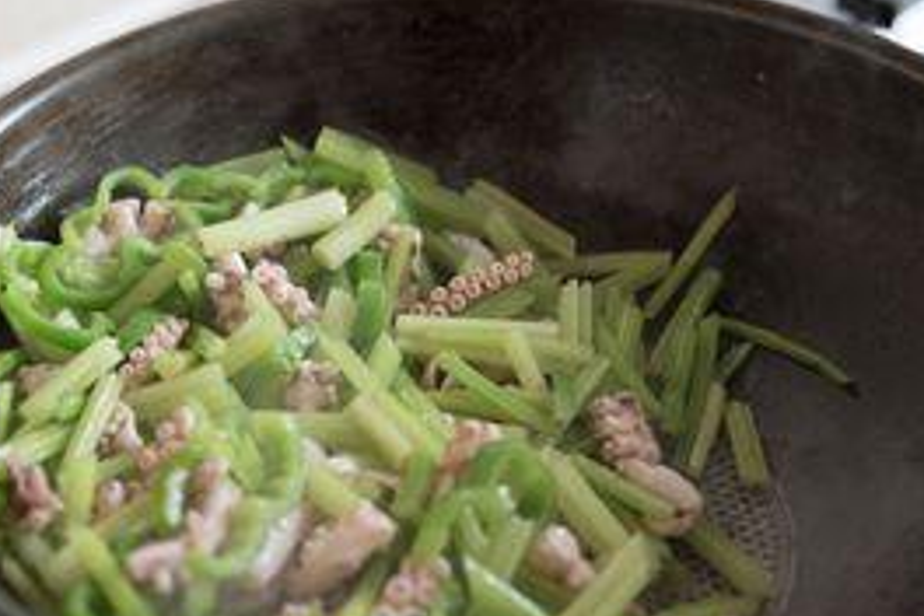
how far is the black wok located at (617, 173) from the meat piece located at (337, 551) in real life
~18.4cm
